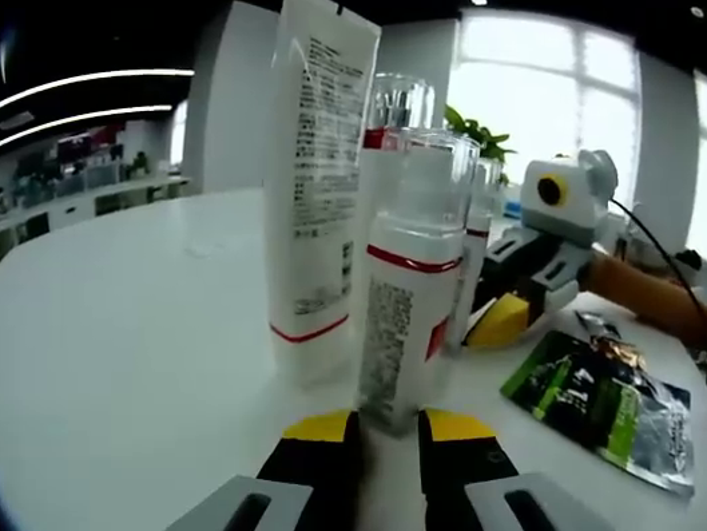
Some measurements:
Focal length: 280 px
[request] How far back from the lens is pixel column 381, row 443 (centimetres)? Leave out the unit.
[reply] 10.6
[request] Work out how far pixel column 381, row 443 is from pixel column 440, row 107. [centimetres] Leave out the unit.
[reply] 268.9
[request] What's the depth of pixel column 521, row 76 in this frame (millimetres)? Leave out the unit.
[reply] 1715
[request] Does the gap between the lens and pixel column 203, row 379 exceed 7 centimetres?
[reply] Yes.
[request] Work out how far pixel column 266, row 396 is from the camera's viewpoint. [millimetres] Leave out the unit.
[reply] 126
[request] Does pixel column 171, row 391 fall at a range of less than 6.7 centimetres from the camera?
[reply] No.
